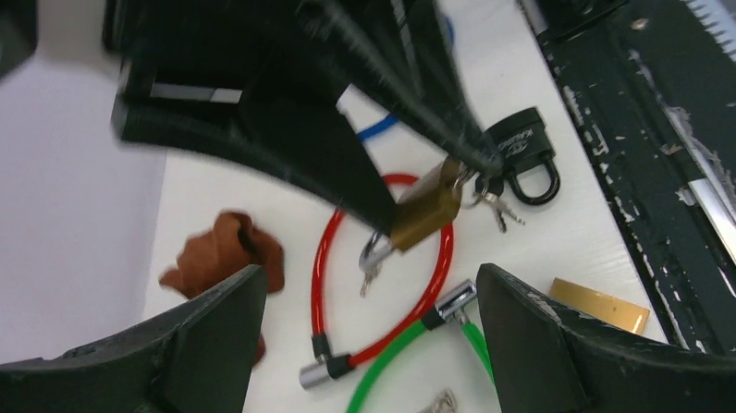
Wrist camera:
<question>Check whether the end effector's approach axis comes within 1 centimeter of the gold lock @ [429, 202]. (yes/no)</question>
<answer>No.</answer>
<question>how far ahead of the gripper tips is the gold lock @ [429, 202] along its axis</question>
<answer>2.7 centimeters.</answer>
<question>my fingertips and the padlock @ [524, 147], less than 60 centimeters apart? (yes/no)</question>
<answer>Yes.</answer>
